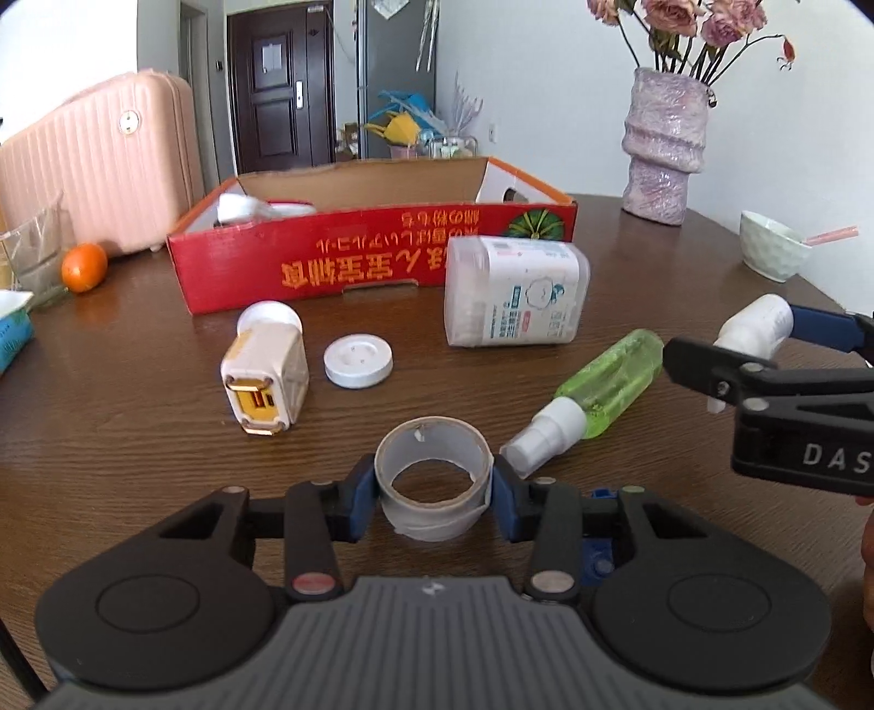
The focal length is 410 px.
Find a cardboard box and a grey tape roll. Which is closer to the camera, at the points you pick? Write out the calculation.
Cardboard box: pixel (387, 218), depth ≈ 27.7 cm
Grey tape roll: pixel (426, 437), depth ≈ 15.9 cm
Compare the depths: 15.9 < 27.7
Closer to the camera: grey tape roll
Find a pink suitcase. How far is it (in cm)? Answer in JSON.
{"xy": [119, 156], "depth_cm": 32.5}
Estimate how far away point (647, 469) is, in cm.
18.0
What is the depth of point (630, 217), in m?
0.54
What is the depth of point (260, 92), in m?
3.40
